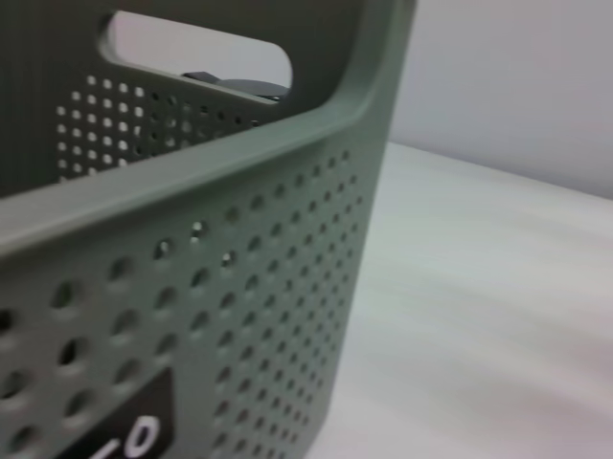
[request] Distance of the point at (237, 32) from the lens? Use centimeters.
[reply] 25.9 cm
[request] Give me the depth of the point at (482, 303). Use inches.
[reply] 15.3 in
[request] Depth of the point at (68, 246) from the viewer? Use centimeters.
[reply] 8.2 cm
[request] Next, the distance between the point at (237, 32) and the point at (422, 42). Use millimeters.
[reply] 474 mm
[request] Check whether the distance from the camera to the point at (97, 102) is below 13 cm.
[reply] no
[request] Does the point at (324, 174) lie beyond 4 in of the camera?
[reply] yes
